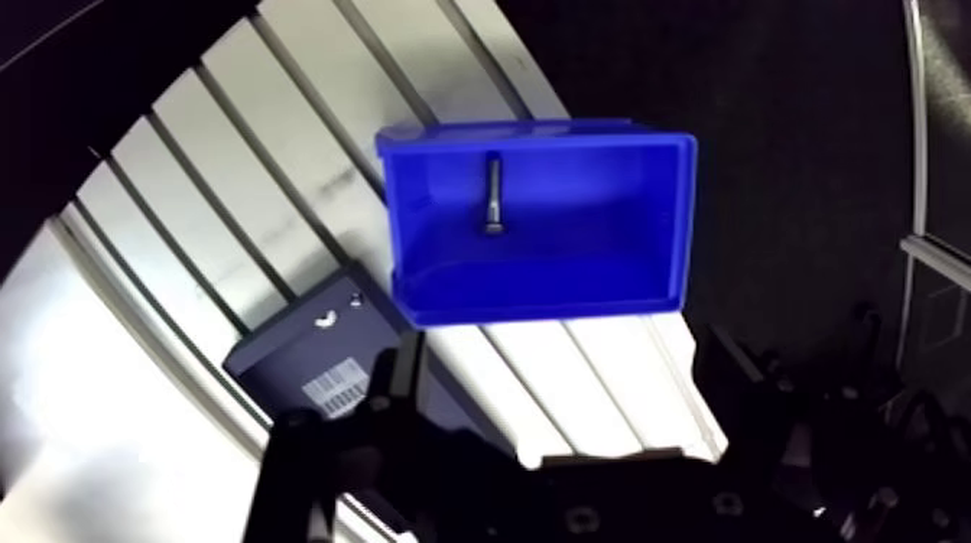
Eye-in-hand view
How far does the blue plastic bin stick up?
It stands 3.1 inches high.
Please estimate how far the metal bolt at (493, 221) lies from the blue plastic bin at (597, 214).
Roughly 2.7 inches in a straight line.
